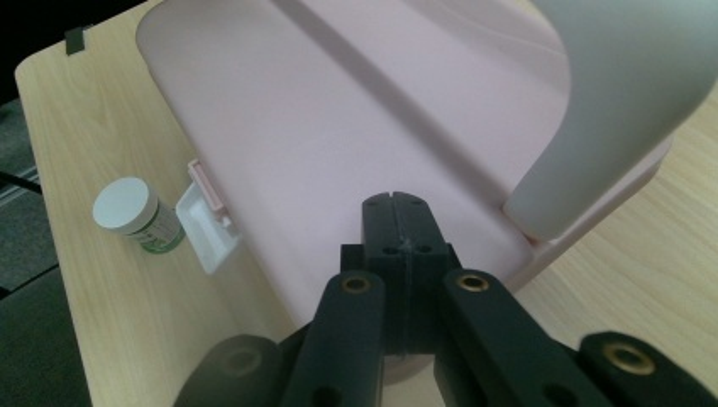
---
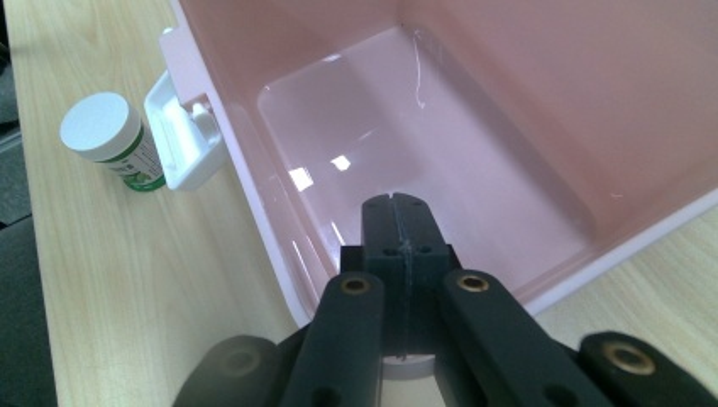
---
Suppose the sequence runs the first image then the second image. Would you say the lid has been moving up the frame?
yes
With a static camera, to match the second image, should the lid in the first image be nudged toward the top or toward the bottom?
toward the top
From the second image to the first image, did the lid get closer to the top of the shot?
no
